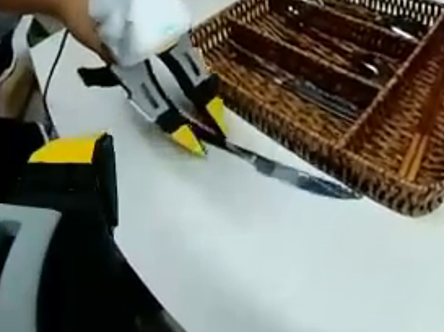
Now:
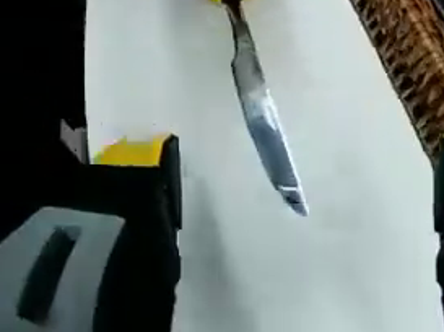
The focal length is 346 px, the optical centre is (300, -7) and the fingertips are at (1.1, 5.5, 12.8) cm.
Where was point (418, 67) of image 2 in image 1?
[319, 149]
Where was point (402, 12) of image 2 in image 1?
[291, 126]
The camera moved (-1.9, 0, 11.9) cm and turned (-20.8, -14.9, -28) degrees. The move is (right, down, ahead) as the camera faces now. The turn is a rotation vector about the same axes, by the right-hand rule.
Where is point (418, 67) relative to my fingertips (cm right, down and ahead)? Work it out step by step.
Same point in image 1: (319, 149)
Lens distortion: too large to triangulate
Depth by eye ≈ 19.2 cm
Right of the camera ≈ 6.9 cm
Down from the camera ≈ 4.3 cm
From the fingertips = (right, down, depth) − fingertips = (6.9, 4.3, 19.2) − (1.1, 5.5, 12.8) = (5.8, -1.2, 6.4) cm
Between the fingers? no
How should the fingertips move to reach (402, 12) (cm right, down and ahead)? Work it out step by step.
Same point in image 1: (291, 126)
Lens distortion: too large to triangulate
Depth by eye ≈ 20.0 cm
Right of the camera ≈ 6.1 cm
Down from the camera ≈ 1.1 cm
From the fingertips = (right, down, depth) − fingertips = (6.1, 1.1, 20.0) − (1.1, 5.5, 12.8) = (5.0, -4.4, 7.2) cm
Between the fingers? no
